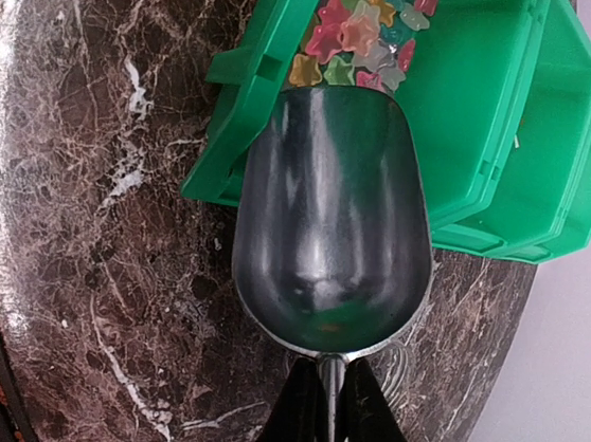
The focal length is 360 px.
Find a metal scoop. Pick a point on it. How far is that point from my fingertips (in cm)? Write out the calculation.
Where the fingertips would meet: at (330, 372), depth ≈ 9.4 cm
Metal scoop: at (333, 262), depth ≈ 9.9 cm
Ahead = object depth − fingertip depth = 9.9 − 9.4 = 0.5 cm
Right of the fingertips ≈ 0.1 cm
Down from the fingertips ≈ -3.2 cm
Total distance = √(ahead² + right² + down²) = √(0.5² + 0.1² + (-3.2)²) = 3.2 cm
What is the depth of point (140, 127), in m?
0.17
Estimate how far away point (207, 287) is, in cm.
20.7
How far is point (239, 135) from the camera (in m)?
0.12
